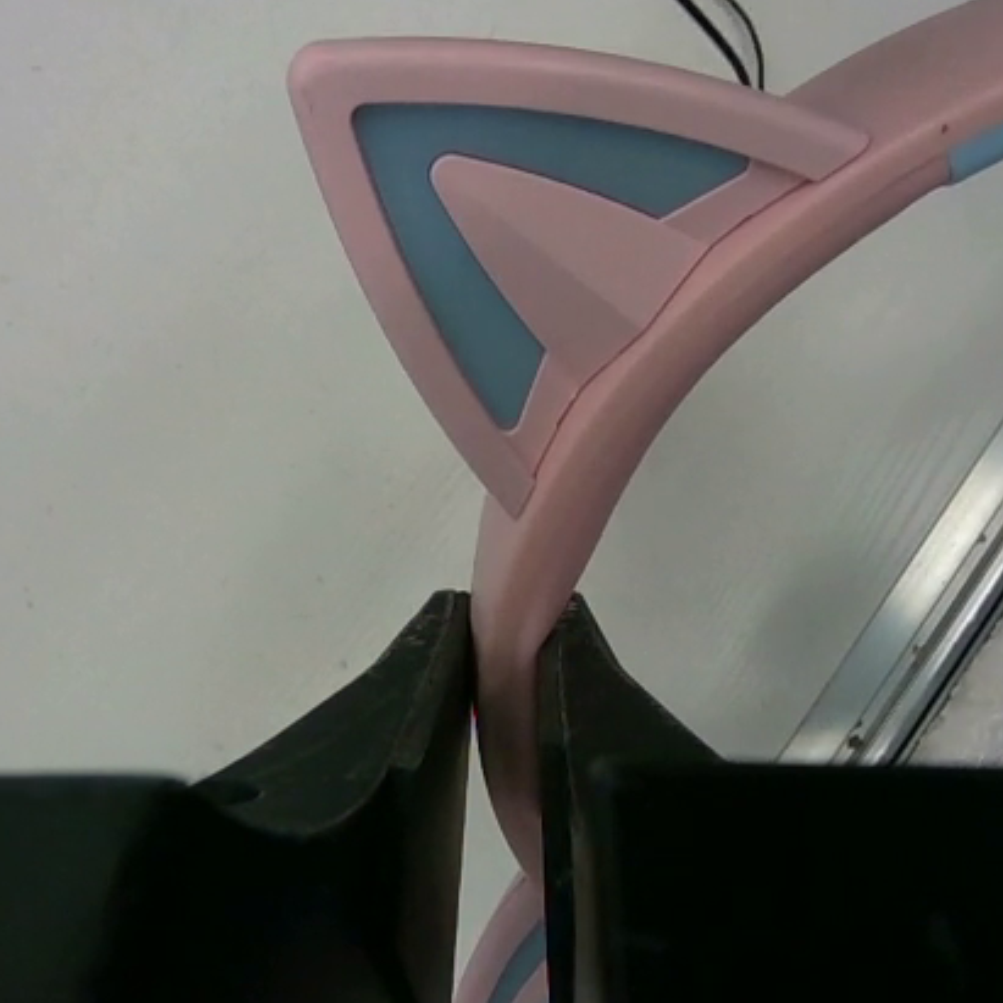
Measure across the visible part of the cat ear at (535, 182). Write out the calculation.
Real size ≈ 3.9 cm
Opposite edges: (386, 40), (664, 304)
Size in the image = √((664 − 386)² + (304 − 40)²) = 383 px
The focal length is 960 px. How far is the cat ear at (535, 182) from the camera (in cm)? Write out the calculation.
Depth = focal length × real size / size in the image = 960 × 3.9 / 383 = 9.8 cm
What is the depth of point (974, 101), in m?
0.097
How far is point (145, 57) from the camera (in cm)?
42.7
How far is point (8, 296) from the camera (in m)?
0.417
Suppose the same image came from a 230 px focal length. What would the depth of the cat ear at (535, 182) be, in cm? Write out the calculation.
Depth = focal length × real size / size in the image = 230 × 3.9 / 383 = 2.3 cm
